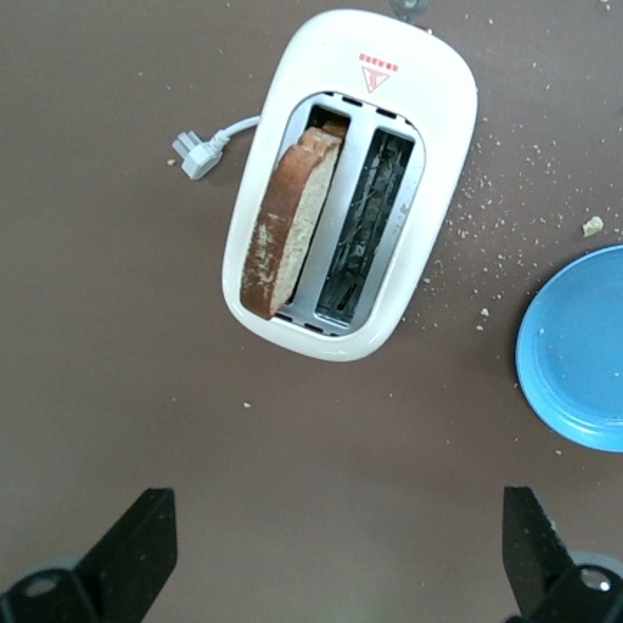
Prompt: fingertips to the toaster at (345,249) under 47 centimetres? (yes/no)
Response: Yes

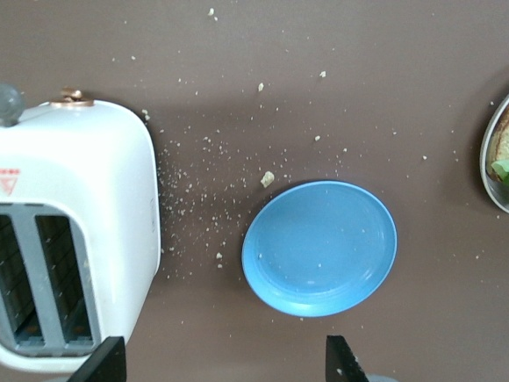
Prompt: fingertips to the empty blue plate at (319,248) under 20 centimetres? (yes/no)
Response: No

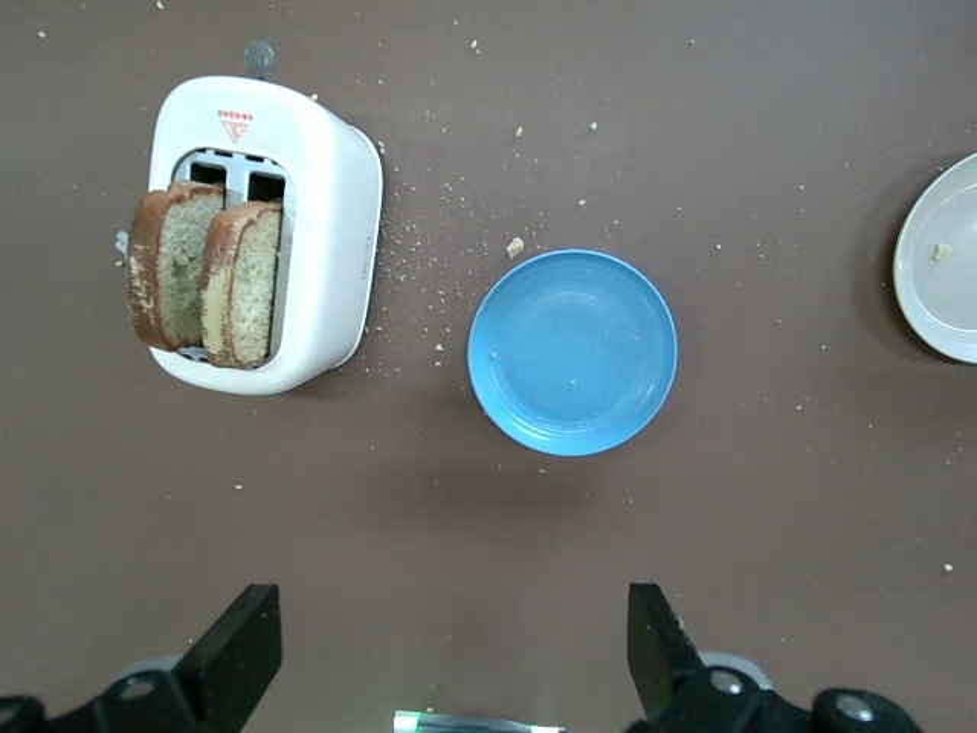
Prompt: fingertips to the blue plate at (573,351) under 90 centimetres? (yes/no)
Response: Yes

